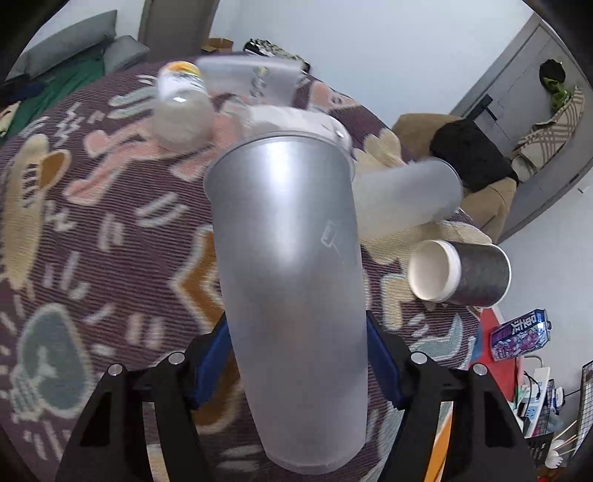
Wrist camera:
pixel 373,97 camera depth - 1249 mm
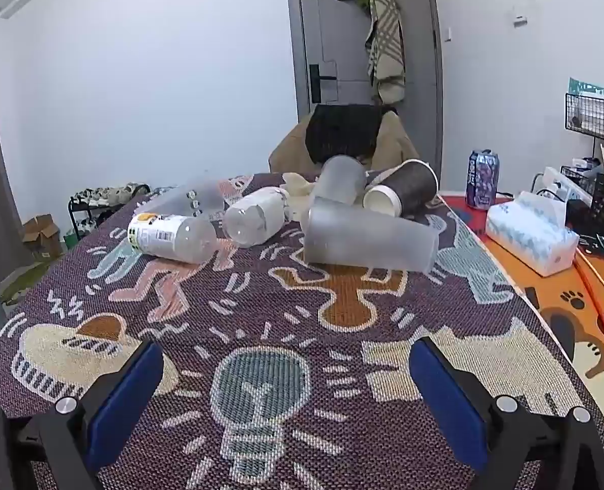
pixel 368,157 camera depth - 1026 mm
